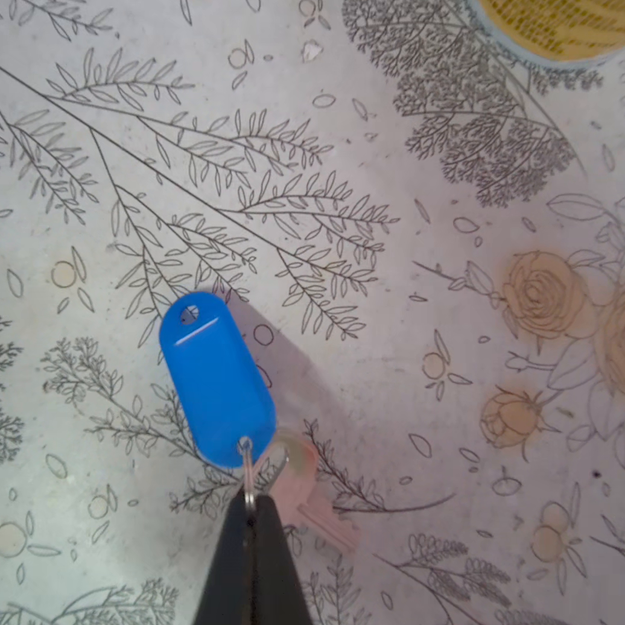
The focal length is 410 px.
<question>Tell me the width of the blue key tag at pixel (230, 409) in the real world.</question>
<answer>Roughly 22 millimetres</answer>
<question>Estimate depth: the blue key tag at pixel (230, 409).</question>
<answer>Roughly 110 millimetres</answer>
